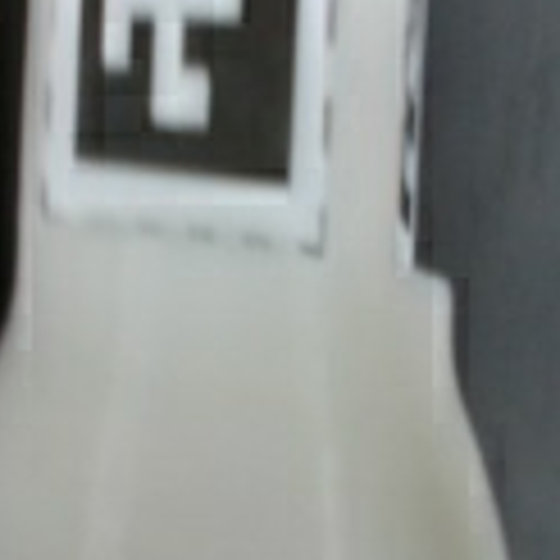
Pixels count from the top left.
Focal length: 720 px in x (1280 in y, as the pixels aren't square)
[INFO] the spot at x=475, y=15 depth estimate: 10.6 cm
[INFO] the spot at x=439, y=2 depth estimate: 10.5 cm
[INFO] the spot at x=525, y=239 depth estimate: 11.1 cm
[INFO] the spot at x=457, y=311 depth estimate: 11.0 cm
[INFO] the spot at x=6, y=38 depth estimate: 9.6 cm
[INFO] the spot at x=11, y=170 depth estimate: 9.7 cm
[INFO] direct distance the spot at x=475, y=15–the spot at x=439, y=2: 0.5 cm
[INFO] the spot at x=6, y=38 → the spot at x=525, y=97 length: 7.4 cm
